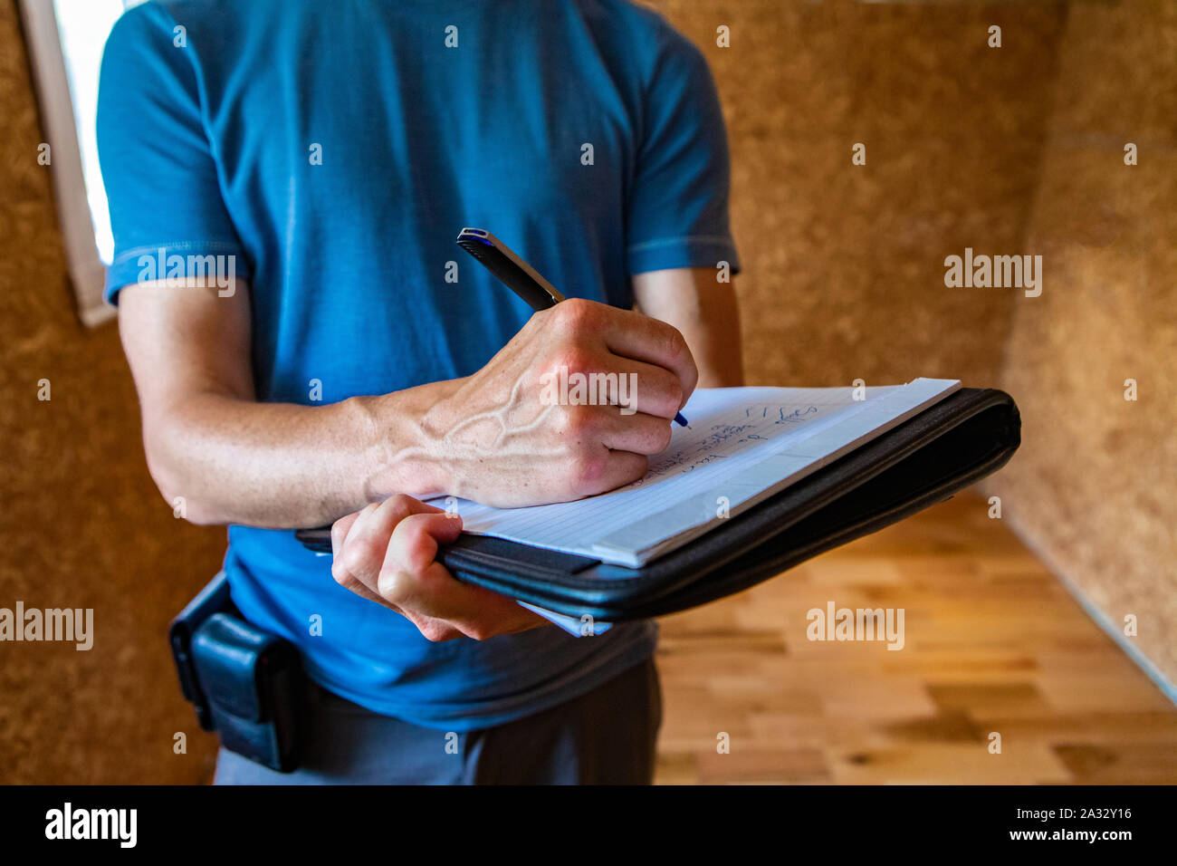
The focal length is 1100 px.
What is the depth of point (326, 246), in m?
0.686
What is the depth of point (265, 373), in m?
0.715
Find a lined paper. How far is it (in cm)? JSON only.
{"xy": [713, 466], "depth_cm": 53.2}
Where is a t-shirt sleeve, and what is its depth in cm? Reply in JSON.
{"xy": [681, 168], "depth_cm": 75.3}
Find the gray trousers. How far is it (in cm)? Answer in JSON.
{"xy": [479, 755], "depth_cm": 71.1}
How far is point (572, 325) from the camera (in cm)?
53.3
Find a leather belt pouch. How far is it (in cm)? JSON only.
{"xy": [251, 689], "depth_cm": 69.5}
